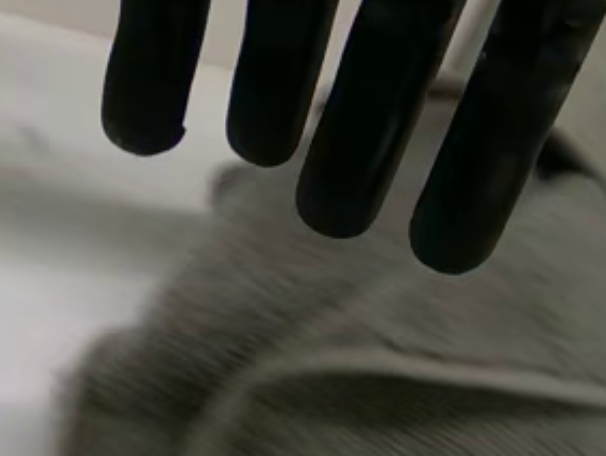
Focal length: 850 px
Query: camera to the spot at (349, 446) distance pls
Result: 21.0 cm
Query: between the spot at (46, 158) and the spot at (405, 278) which is further from camera
Result: the spot at (46, 158)
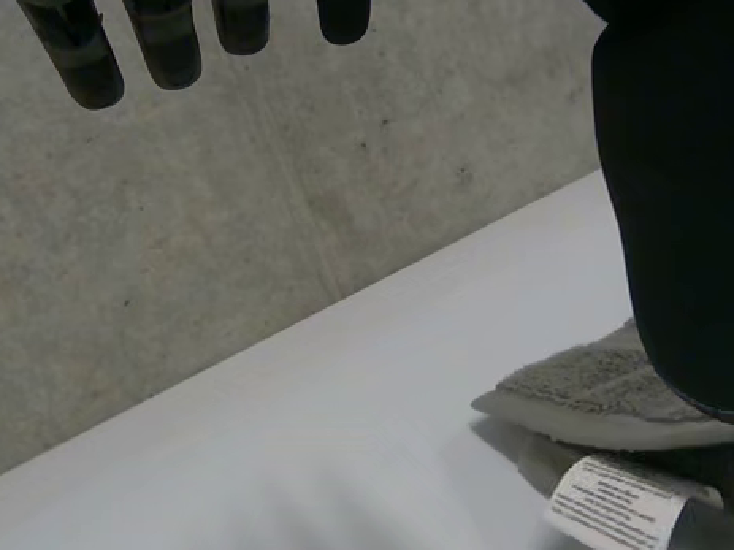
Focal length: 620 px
Query: camera to the spot at (441, 18) distance pls
Result: 74.8 cm
Query: between the spot at (108, 311) and the spot at (224, 474) which is further from camera
Result: the spot at (108, 311)
